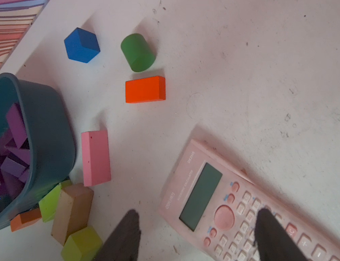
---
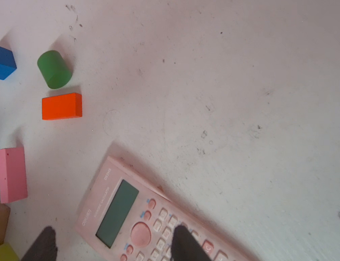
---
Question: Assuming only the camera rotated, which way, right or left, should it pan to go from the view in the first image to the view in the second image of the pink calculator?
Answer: Right

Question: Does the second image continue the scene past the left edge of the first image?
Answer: No

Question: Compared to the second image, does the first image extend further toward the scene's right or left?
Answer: Left

